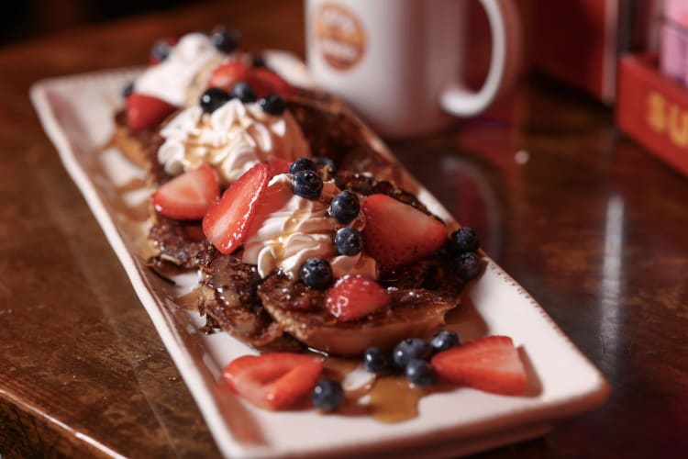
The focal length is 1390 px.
Is the strawberry at (273, 377) nearer to the camera than the swirl of whipped cream at (229, 139), or the other way round?
=> strawberry
The surface at (494, 245) is how far from the camera in inches?
=> 22.7
What distance separates the surface at (89, 305) from the camera in inches?
=> 21.3
What is the depth separation between the surface at (573, 372) and the surface at (30, 273), the farther of the two in inches?
=> 4.7
What's the length of the vector from the strawberry at (273, 377) to the swirl of whipped cream at (229, 139) in inches?
=> 5.8
